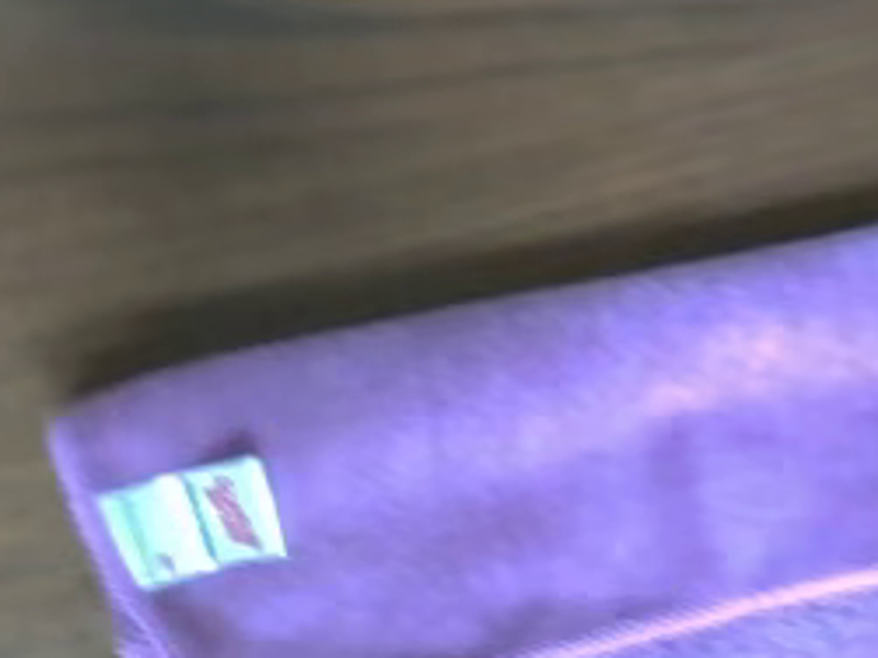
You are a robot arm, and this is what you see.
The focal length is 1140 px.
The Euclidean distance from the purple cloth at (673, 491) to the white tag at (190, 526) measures 10.8 cm.
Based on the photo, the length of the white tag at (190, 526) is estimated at 3.2 cm.
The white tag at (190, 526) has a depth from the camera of 23.2 cm.
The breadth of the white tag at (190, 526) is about 2.1 cm.
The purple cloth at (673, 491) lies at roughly 25.5 cm from the camera.
